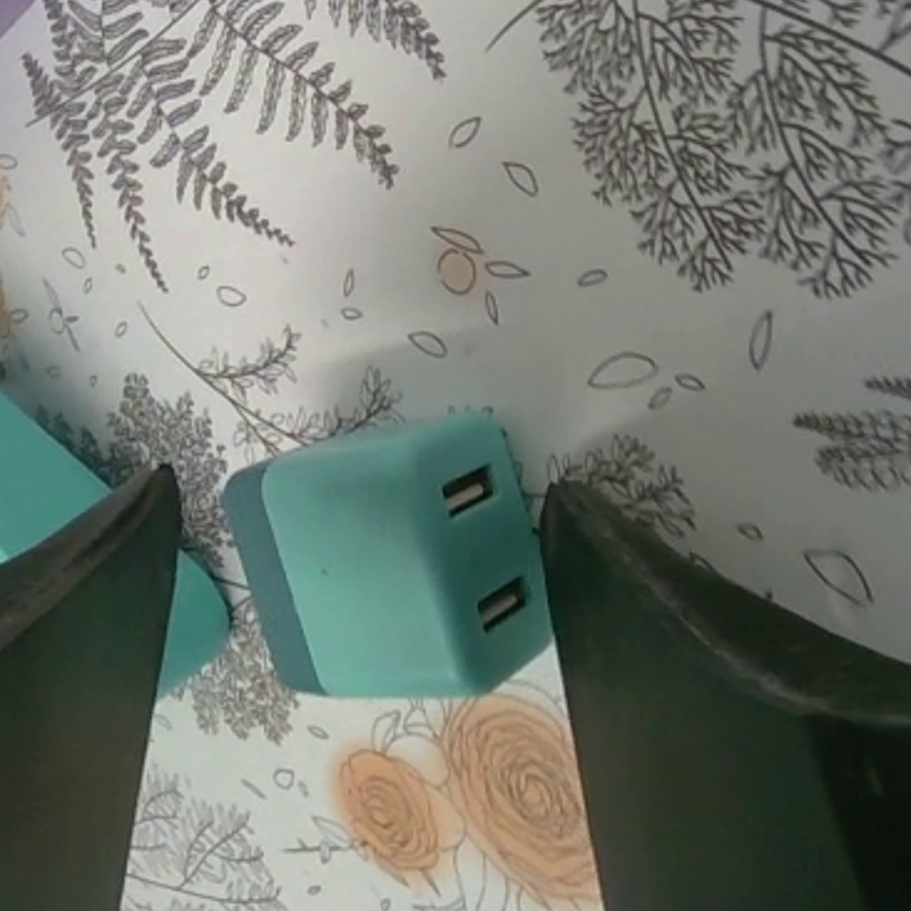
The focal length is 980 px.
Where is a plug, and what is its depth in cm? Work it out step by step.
Pixel: (392, 591)
Edges: (352, 434), (436, 697)
Span in the image = √((436 − 352)² + (697 − 434)²) = 276 px
Actual span ≈ 4.1 cm
Distance = focal length × actual span ÷ span in the image = 980 × 4.1 ÷ 276 = 14.6 cm
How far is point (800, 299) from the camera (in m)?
0.121
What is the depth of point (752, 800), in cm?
6.8
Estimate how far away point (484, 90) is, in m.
0.145
